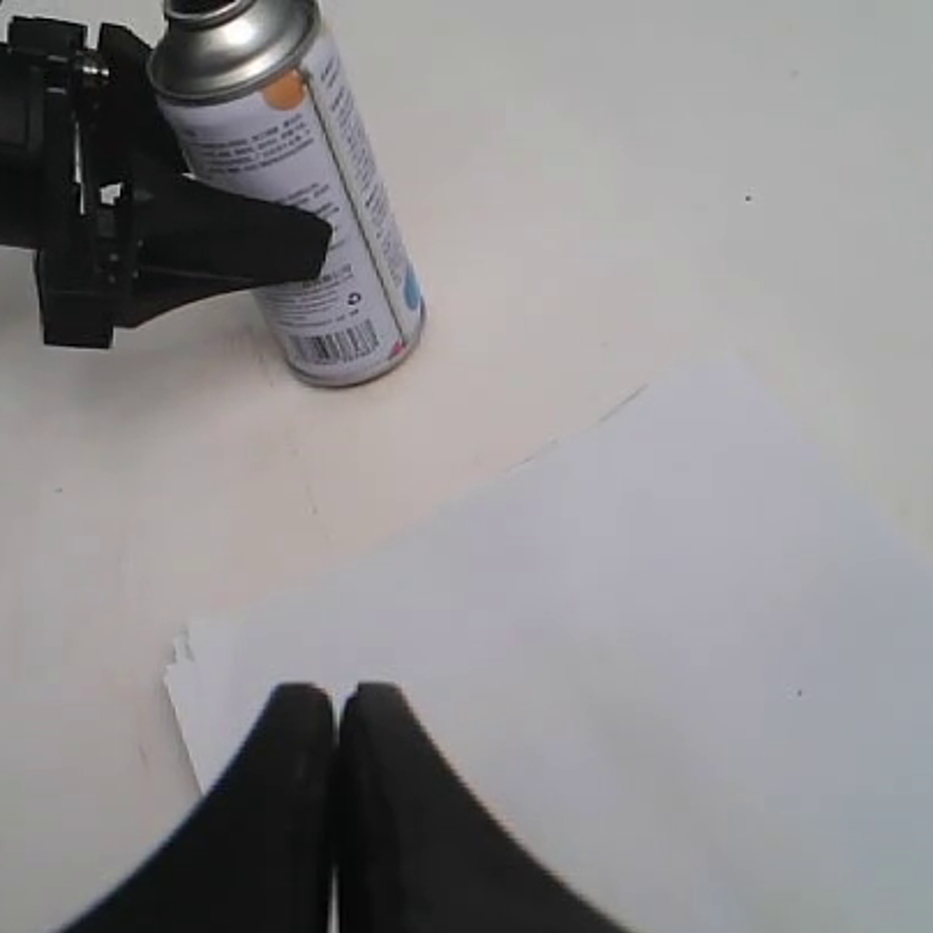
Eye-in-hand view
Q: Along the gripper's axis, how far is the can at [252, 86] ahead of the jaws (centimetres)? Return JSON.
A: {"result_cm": 25.5}
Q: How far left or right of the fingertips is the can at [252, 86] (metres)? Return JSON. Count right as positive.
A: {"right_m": -0.018}
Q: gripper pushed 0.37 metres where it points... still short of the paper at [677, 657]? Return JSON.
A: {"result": false}
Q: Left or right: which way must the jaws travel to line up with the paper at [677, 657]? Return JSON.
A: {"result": "right"}
